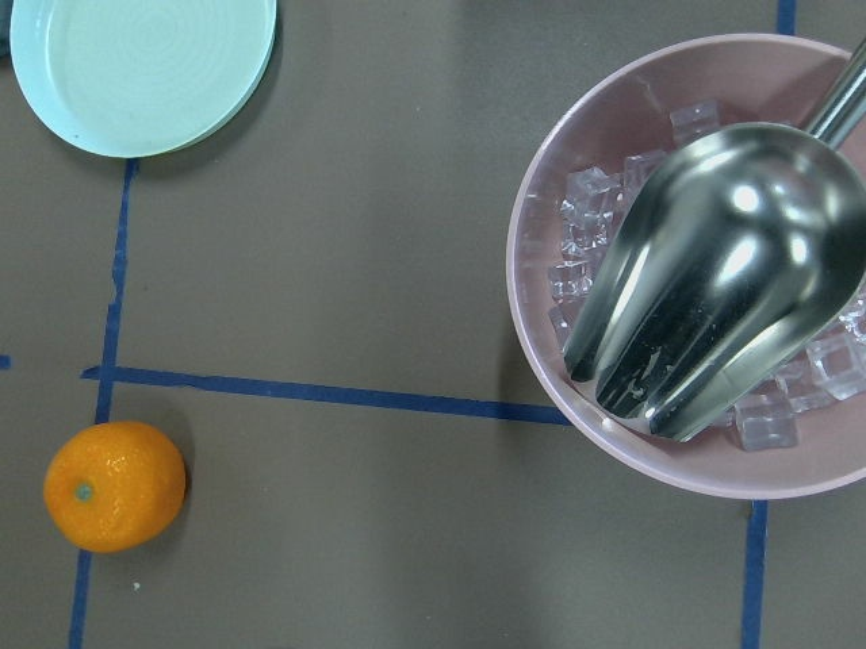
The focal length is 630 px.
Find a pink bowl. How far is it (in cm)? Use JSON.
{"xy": [771, 77], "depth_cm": 29.7}
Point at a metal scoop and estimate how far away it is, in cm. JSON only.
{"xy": [735, 257], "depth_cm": 27.7}
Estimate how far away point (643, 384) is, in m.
0.297
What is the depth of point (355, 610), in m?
0.377
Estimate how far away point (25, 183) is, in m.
0.429
